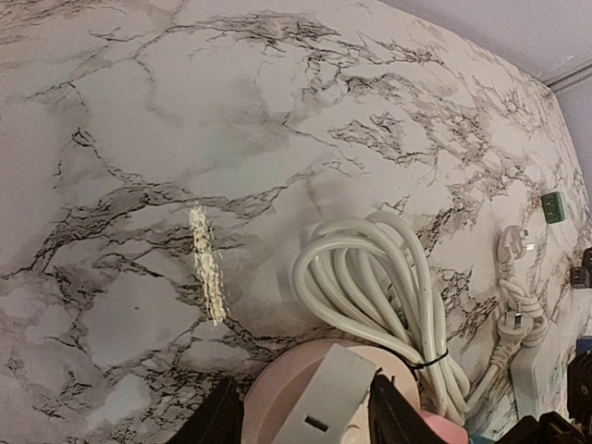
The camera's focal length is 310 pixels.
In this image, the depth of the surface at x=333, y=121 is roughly 199 millimeters.
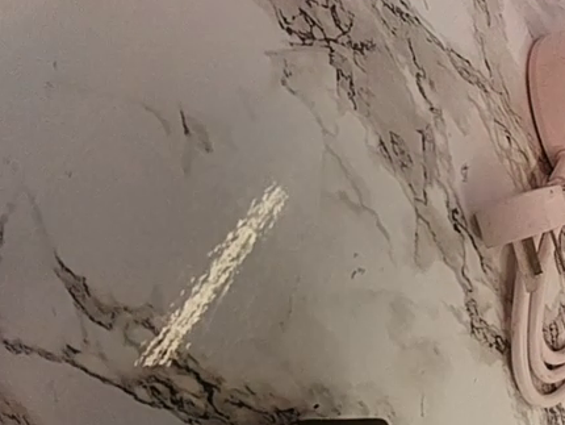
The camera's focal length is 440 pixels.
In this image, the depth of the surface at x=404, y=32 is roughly 161 millimeters.
